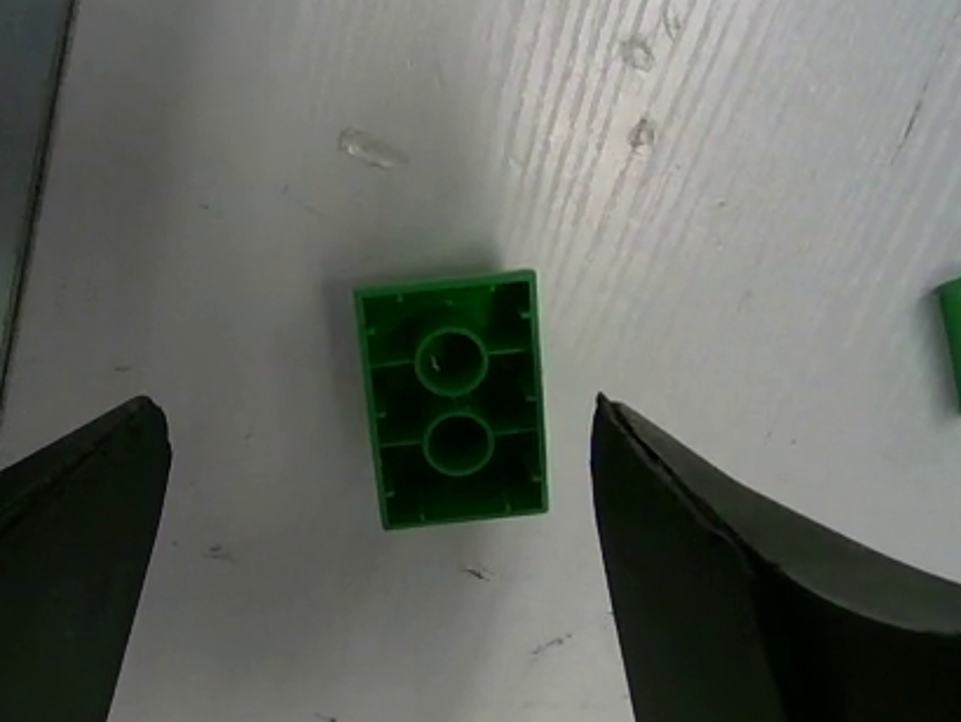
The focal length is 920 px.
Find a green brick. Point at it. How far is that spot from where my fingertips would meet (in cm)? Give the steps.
Where the fingertips would meet: at (376, 413), depth ≈ 14.9 cm
Green brick: at (453, 343), depth ≈ 16.9 cm
Forward = object depth - fingertip depth = 16.9 - 14.9 = 2.0 cm
Right of the fingertips ≈ 1.3 cm
Down from the fingertips ≈ -1.1 cm
Straight-line distance = √(forward² + right² + down²) = √(2.0² + 1.3² + (-1.1)²) = 2.6 cm
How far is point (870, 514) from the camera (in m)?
0.20
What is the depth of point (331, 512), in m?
0.20
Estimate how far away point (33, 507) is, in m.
0.10
